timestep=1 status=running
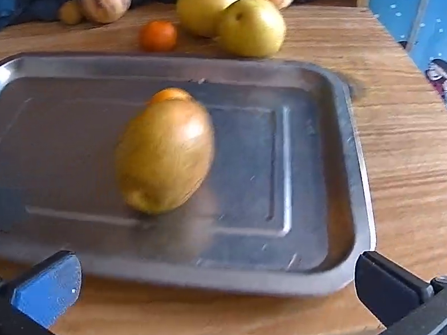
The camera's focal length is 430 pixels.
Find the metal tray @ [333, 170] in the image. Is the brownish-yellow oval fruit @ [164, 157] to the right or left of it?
left
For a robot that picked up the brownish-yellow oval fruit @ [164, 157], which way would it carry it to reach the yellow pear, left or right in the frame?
right
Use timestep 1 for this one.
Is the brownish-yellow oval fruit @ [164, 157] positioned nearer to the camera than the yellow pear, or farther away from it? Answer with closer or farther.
closer
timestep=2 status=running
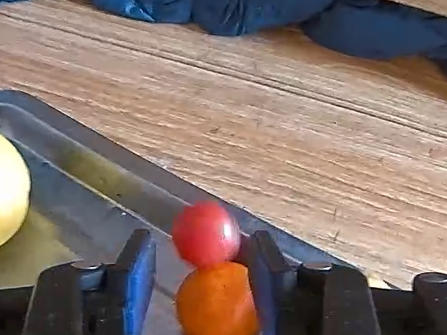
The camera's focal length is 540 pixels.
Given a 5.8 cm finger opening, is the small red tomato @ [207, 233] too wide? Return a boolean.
false
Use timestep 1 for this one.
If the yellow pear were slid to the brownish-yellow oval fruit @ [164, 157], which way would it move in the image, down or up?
down
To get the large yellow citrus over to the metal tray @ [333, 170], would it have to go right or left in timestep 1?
right
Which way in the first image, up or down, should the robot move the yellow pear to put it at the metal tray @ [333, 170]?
down
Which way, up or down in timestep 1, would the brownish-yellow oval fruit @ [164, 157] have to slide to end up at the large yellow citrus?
up
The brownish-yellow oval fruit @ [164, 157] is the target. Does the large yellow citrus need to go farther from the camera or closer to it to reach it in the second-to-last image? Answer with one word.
closer
